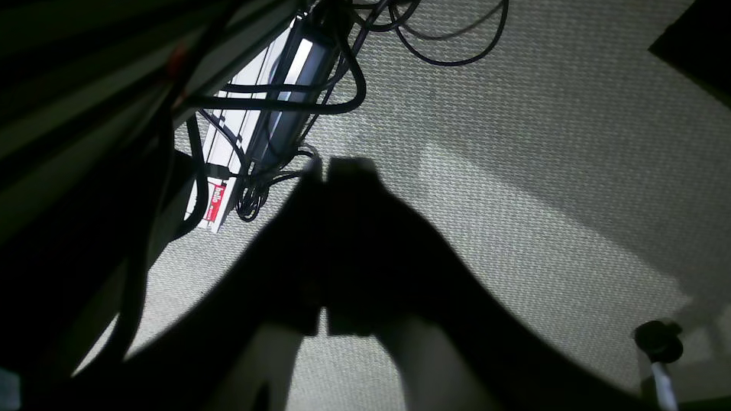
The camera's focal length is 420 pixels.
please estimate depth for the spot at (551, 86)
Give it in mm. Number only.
585
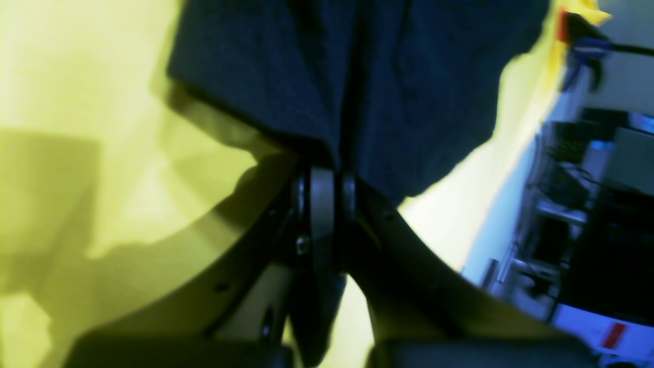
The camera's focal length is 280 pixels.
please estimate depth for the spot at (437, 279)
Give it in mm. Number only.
60
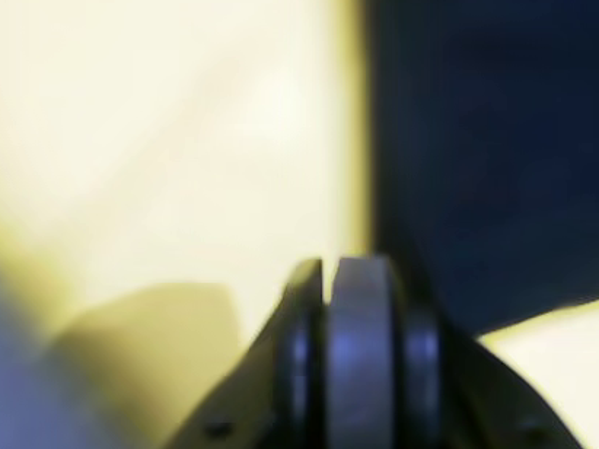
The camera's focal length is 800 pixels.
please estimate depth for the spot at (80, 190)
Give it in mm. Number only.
163
